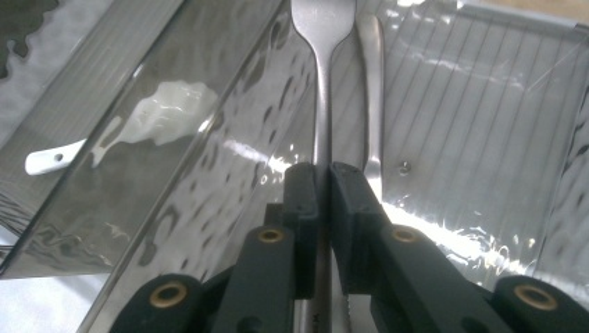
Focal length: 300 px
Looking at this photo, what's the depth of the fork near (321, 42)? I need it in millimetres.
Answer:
Roughly 90 mm.
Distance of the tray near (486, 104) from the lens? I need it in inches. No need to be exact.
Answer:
About 7 in from the camera.
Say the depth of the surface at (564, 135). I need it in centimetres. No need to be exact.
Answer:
It's about 16 cm away.
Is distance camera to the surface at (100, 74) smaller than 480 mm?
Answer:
Yes.
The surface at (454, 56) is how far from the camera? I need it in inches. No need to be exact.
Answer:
7 in from the camera.
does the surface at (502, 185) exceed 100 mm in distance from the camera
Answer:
Yes.
